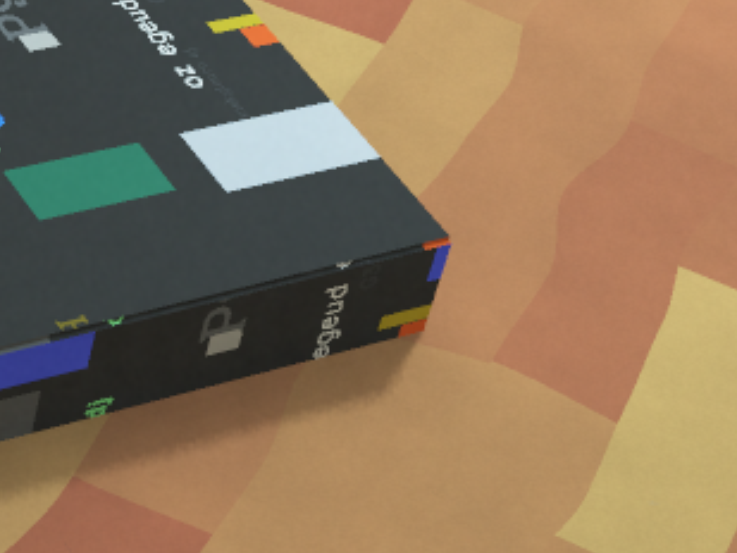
In this photo, of the point at column 435, row 117 and the point at column 211, row 365, the one closer to the camera is the point at column 211, row 365.
Taking depth into account, the point at column 332, row 265 and the point at column 177, row 75 are 6.0 centimetres apart.
The camera is separated from the point at column 177, row 75 by 58.4 centimetres.
The range from the camera to the point at column 358, row 22 is 65.4 centimetres.
